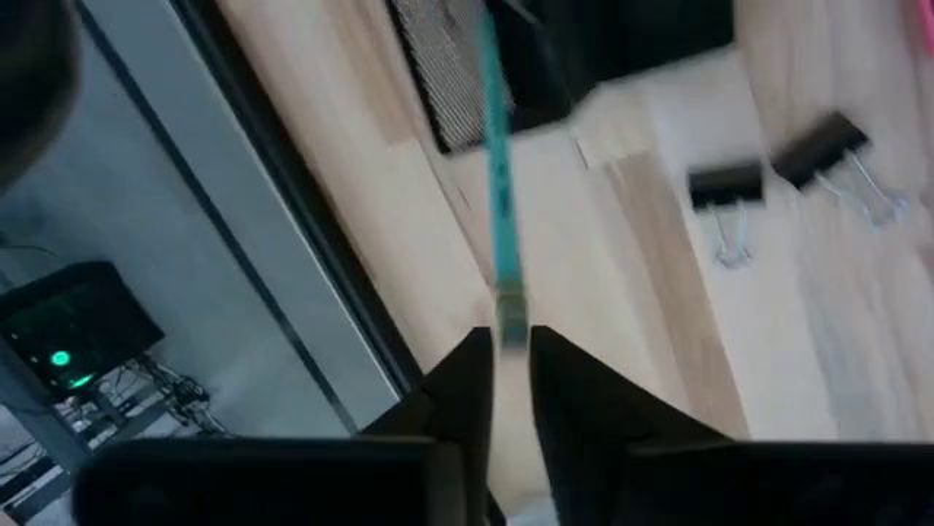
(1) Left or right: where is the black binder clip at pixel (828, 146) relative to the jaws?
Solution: right
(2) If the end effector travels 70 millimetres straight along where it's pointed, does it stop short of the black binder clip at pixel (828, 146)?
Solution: Yep.
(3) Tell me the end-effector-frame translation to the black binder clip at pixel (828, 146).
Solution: Right 148 millimetres, up 35 millimetres and forward 117 millimetres.
